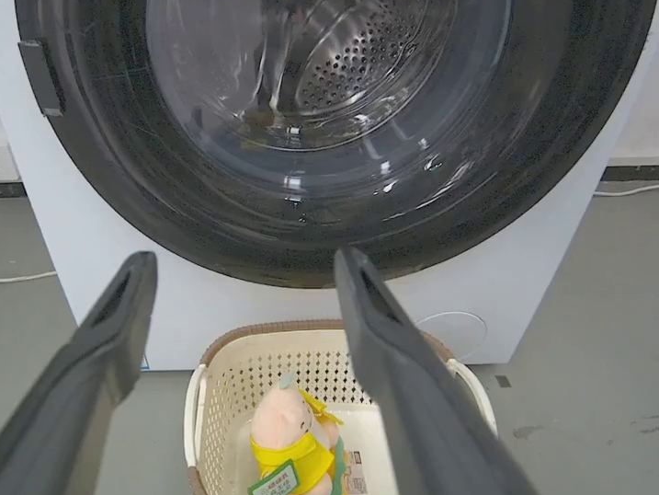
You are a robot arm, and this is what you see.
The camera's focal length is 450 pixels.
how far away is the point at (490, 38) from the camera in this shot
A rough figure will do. Depth: 414 mm.
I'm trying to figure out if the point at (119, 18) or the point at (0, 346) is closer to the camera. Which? Looks like the point at (119, 18).
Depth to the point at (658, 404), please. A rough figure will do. It's 705 mm away.
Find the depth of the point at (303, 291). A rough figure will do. Around 554 mm.
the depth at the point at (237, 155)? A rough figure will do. 464 mm.
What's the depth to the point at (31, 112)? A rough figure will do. Roughly 371 mm from the viewpoint.
